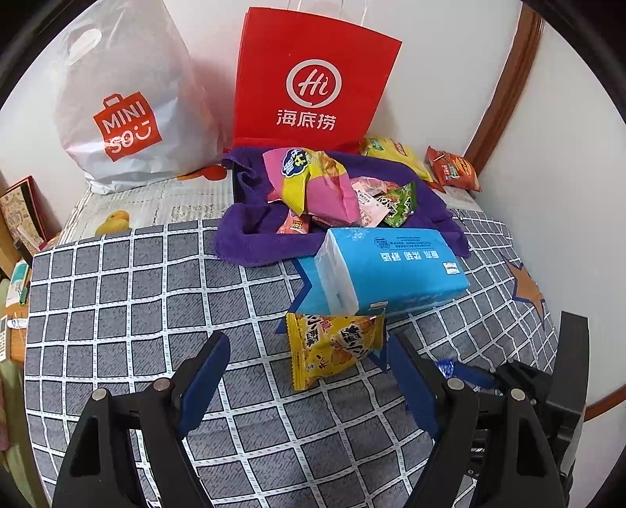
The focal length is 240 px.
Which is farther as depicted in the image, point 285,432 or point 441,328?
point 441,328

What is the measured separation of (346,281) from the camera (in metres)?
0.201

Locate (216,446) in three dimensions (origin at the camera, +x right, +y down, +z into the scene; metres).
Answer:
(-0.071, 0.135, 0.139)

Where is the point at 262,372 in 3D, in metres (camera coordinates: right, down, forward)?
(-0.039, 0.085, 0.188)

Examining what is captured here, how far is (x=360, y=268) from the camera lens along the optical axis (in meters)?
0.203

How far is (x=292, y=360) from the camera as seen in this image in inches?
7.51

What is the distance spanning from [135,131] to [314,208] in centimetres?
27.0

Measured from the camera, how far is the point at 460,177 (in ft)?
1.685

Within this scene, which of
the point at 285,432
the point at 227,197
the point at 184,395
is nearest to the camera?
the point at 184,395

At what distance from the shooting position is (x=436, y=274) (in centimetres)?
22.1

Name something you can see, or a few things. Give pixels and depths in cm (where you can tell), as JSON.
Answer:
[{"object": "white Miniso bag", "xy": [117, 102]}, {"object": "orange packet", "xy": [454, 168], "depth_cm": 50.7}, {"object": "purple towel", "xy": [250, 235]}, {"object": "wooden headboard", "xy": [505, 90]}, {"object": "blue tissue pack", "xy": [391, 266], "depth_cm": 21.1}, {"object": "red paper bag", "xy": [313, 78], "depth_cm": 27.0}]

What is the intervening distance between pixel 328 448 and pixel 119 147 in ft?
1.388

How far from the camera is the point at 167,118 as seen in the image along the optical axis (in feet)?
0.737

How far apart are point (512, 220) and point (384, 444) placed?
2.305 feet

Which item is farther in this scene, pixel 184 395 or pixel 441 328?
pixel 441 328

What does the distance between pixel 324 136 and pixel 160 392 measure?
40.6 cm

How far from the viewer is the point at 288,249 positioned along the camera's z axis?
9.44 inches

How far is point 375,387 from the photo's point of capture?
19.8cm
